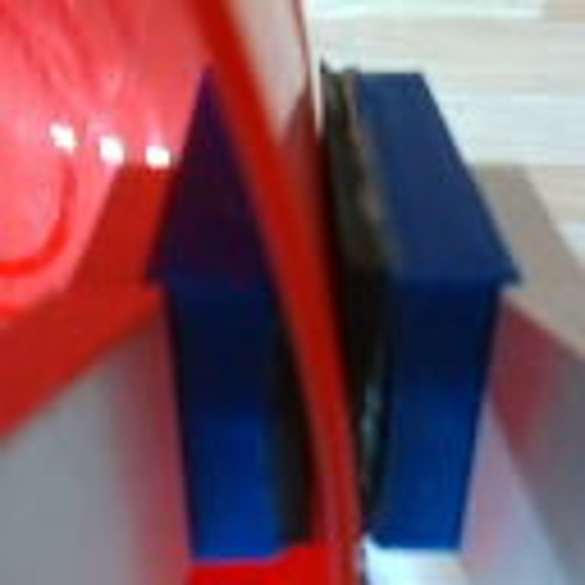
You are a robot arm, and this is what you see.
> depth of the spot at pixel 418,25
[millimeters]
The spot at pixel 418,25 appears at a camera distance of 314 mm.
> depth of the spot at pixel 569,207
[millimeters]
The spot at pixel 569,207 appears at a camera distance of 377 mm.
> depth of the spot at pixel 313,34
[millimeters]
The spot at pixel 313,34 appears at a camera distance of 318 mm.
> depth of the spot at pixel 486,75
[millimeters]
The spot at pixel 486,75 appears at a camera distance of 330 mm.
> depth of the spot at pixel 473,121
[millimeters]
The spot at pixel 473,121 appears at a camera distance of 345 mm.
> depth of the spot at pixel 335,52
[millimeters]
The spot at pixel 335,52 appears at a camera distance of 323 mm.
